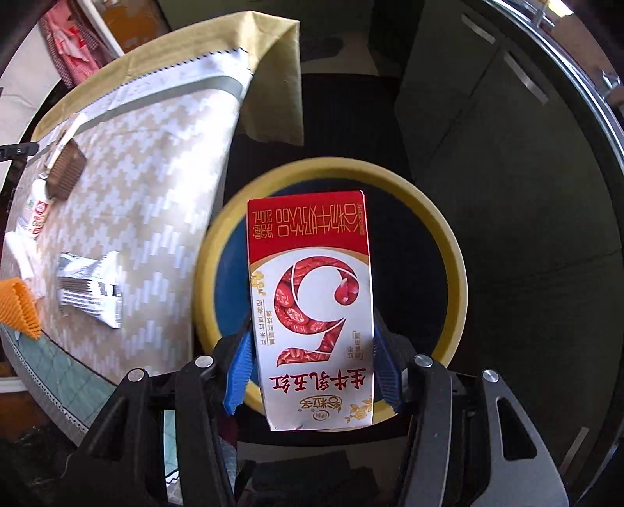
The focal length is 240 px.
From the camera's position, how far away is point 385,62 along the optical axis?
85.6 cm

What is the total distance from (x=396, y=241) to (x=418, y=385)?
7.19 inches

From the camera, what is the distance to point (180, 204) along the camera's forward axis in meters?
0.16

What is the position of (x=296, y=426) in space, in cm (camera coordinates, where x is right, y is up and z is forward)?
(-0.6, -8.1, 9.4)

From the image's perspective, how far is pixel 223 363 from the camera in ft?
0.25

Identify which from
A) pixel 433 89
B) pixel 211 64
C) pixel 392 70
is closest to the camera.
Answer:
pixel 211 64

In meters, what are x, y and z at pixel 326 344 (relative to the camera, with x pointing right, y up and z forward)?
(0.007, -0.037, 0.097)

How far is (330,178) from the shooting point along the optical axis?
209mm

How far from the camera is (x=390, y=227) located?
228 millimetres

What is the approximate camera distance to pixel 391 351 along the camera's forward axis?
0.08m

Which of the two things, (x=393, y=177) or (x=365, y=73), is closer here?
(x=393, y=177)

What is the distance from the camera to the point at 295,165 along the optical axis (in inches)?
7.90

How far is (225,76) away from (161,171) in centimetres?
11.9

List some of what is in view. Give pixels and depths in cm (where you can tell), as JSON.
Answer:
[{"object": "yellow-rimmed bin", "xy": [448, 242], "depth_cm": 18.2}, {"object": "bottle", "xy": [37, 215]}, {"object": "silver wrapper", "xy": [90, 293]}, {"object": "brown tray", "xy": [66, 171]}]

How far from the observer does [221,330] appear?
0.626 ft

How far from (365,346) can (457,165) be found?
1.969 ft

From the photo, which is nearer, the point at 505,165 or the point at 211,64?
the point at 211,64
